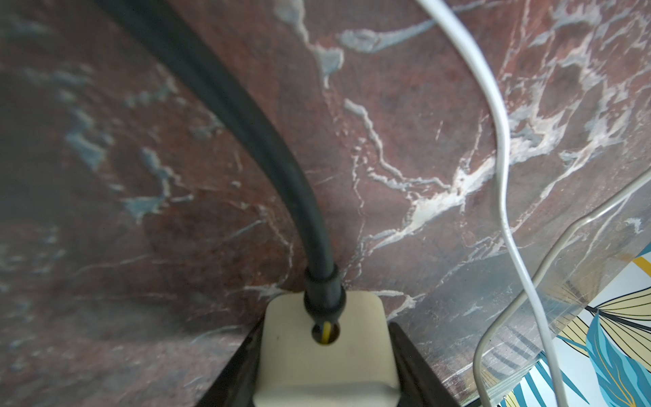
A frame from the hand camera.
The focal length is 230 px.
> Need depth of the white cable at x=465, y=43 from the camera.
approximately 0.069 metres
